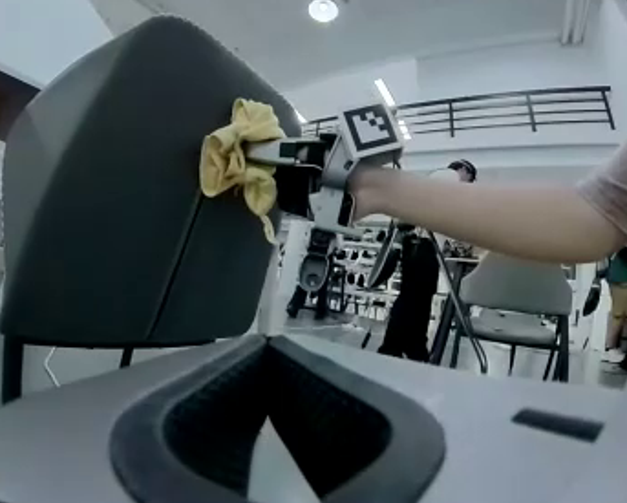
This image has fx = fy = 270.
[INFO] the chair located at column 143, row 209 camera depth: 11 inches
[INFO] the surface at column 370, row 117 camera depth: 11 inches
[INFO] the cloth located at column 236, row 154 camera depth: 11 inches
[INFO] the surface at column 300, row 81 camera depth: 265 inches
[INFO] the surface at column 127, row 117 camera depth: 9 inches
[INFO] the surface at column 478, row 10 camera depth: 143 inches
